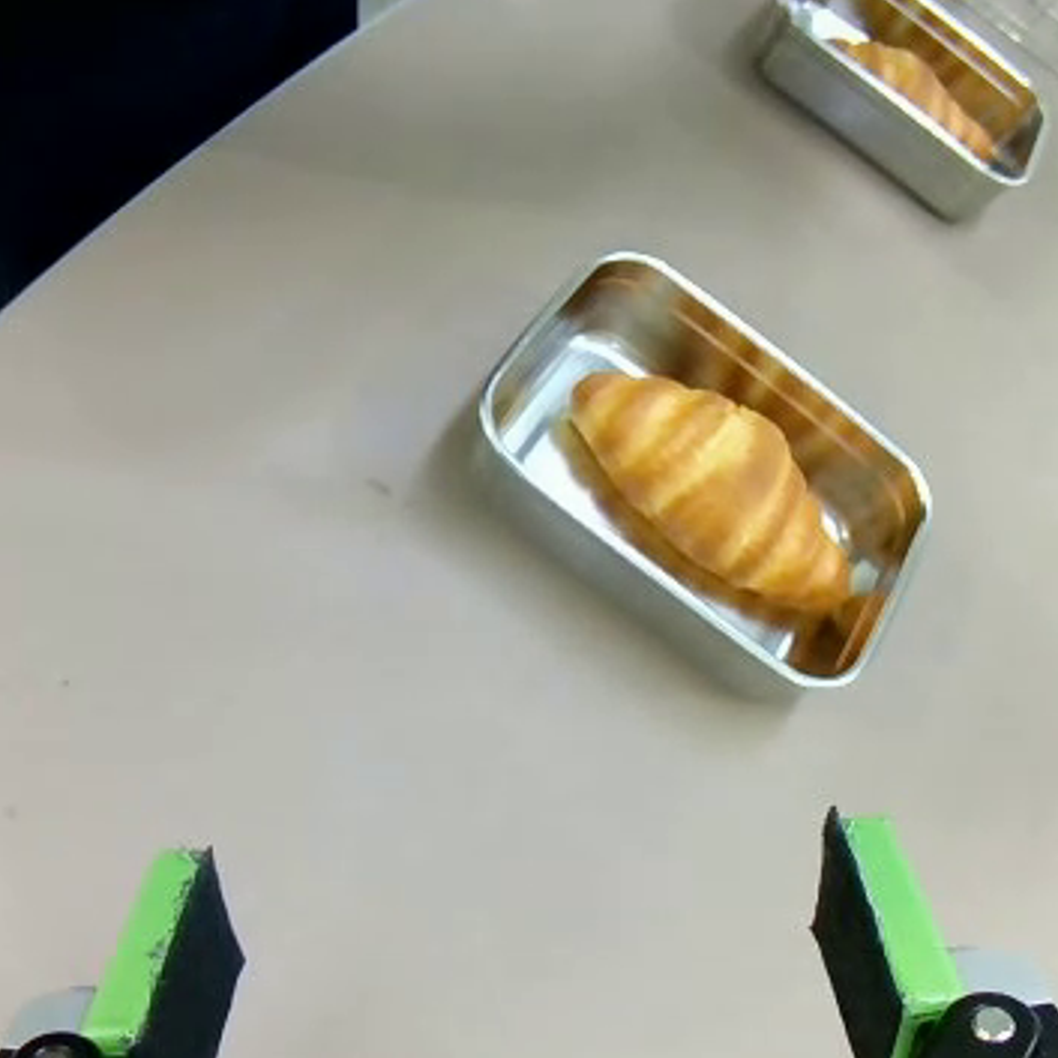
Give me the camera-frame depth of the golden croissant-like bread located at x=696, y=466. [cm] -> ~43.8 centimetres.
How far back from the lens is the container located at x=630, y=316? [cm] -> ~46.6 centimetres.
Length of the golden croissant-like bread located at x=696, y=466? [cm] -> ~12.2 centimetres.
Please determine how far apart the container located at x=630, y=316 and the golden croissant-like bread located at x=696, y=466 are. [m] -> ~0.076 metres.
